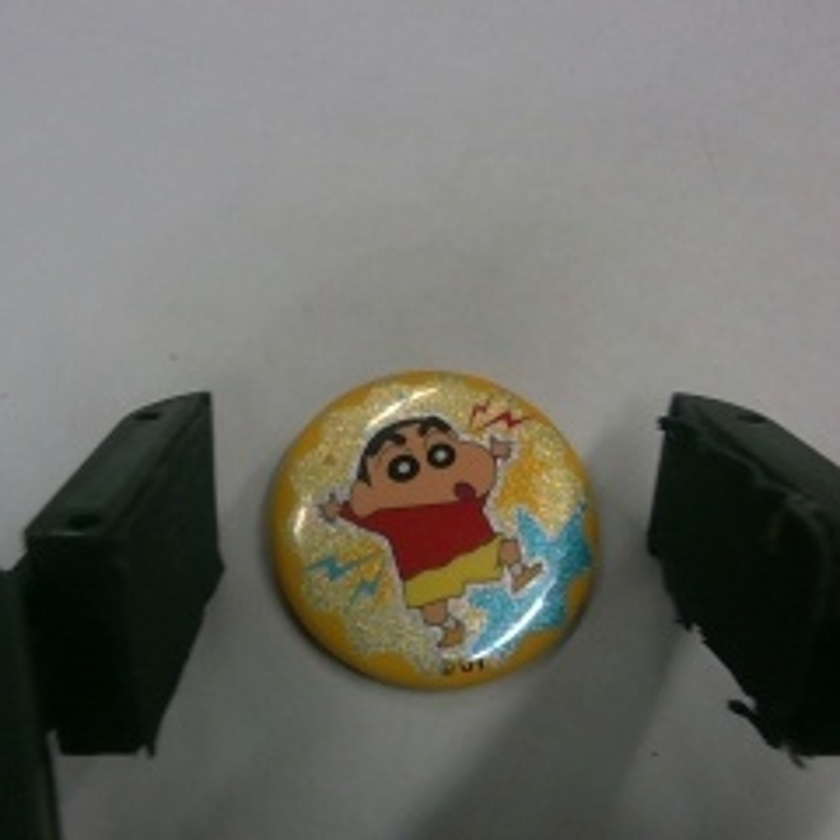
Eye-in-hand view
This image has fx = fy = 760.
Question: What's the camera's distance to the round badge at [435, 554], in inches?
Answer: Depth: 4.0 in.

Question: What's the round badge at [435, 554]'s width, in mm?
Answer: It measures about 43 mm.

